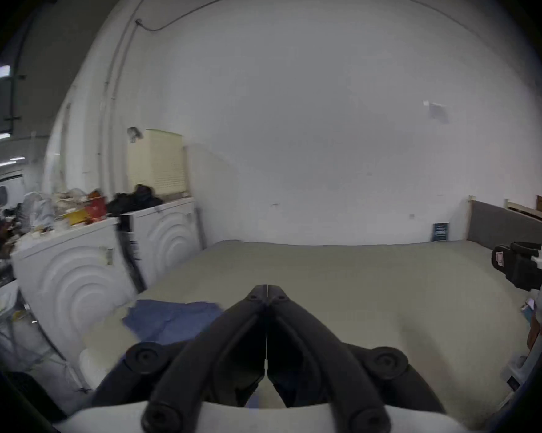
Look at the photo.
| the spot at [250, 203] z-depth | 121.8 centimetres |
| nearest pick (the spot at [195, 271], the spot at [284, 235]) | The spot at [195, 271] |
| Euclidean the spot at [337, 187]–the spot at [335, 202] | 9.6 centimetres |
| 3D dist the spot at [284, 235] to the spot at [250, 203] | 32.4 centimetres |
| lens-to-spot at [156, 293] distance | 60.6 centimetres |
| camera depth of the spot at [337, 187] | 105.6 centimetres |
